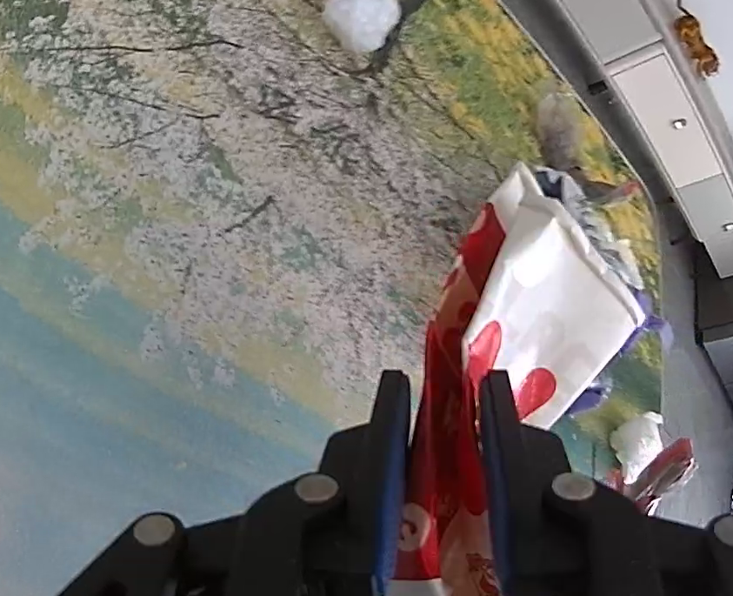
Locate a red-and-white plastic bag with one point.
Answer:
[541,295]

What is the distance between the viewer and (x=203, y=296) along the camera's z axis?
0.189 m

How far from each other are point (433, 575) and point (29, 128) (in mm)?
180

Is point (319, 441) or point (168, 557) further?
point (319, 441)

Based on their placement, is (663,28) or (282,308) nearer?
(282,308)

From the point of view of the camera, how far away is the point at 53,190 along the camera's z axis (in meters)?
0.156

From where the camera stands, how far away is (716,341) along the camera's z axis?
6.316 feet

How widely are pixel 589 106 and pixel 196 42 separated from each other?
1.844 m

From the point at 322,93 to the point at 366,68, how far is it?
0.137 ft

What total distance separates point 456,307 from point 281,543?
72mm

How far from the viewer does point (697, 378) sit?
1.947 m

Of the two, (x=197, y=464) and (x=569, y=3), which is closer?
(x=197, y=464)

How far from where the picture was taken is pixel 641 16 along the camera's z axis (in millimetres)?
1352

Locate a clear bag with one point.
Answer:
[363, 8]

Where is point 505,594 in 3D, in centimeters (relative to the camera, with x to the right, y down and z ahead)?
(1.9, 4.5, 7.0)

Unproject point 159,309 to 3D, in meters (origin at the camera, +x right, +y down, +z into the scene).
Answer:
(-0.072, 0.005, 0.177)

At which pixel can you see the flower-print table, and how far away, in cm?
(19,199), 14.8 cm

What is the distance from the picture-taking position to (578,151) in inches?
15.14

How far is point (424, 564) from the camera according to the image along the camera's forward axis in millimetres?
100

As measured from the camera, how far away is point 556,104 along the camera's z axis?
1.227ft
